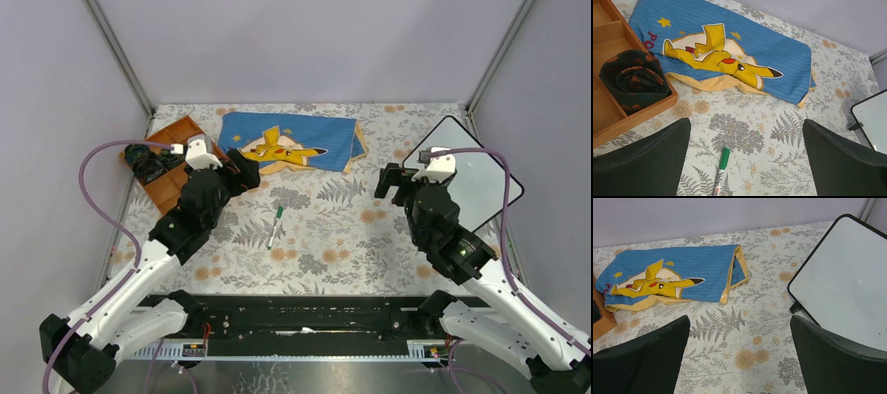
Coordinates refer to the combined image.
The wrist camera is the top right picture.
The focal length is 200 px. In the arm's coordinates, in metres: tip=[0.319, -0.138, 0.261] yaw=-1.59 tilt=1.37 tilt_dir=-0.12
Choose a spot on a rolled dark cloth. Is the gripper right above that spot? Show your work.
Rolled dark cloth: at (634, 78)
Where the gripper would land: (686, 166)
Error right in the image: about -0.108 m
Error up in the image: about 0.121 m
Image right, in the arm's axes = (cos(yaw), sin(yaw)) = (cos(-1.59), sin(-1.59)) = (-0.019, -1.000)
Image up, in the arm's axes = (-sin(yaw), cos(yaw)) = (1.000, -0.019)
Move = error right * image right + error up * image up = -0.108 * (-0.019, -1.000) + 0.121 * (1.000, -0.019) = (0.123, 0.106) m
New position = tip + move = (0.319, -0.138) + (0.123, 0.106) = (0.442, -0.032) m
Length of the move = sqrt(0.123^2 + 0.106^2) = 0.162 m
Lined up (within 0.02 m)? 0.162 >= 0.02, so no
